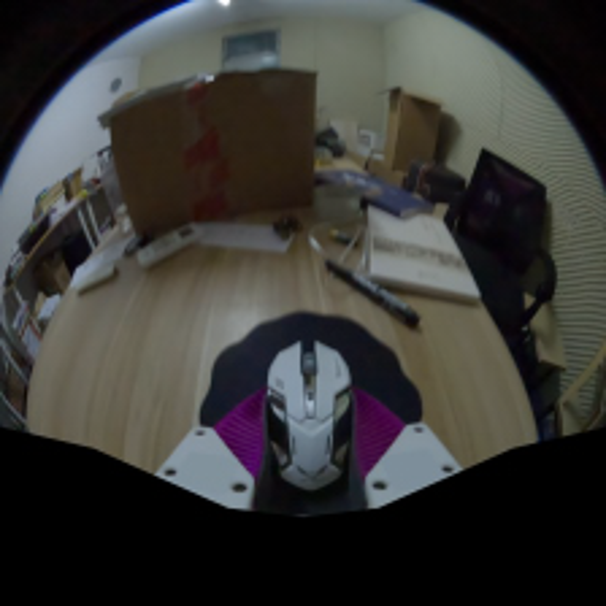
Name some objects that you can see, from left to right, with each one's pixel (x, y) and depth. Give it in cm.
1. white remote control: [179, 239]; 36.9 cm
2. white paper sheet: [223, 234]; 40.2 cm
3. cardboard box: [228, 144]; 34.4 cm
4. black mouse pad: [242, 369]; 21.8 cm
5. blue book: [374, 190]; 49.1 cm
6. black marker pen: [393, 304]; 26.2 cm
7. cardboard box: [412, 120]; 132.4 cm
8. white book: [415, 252]; 33.3 cm

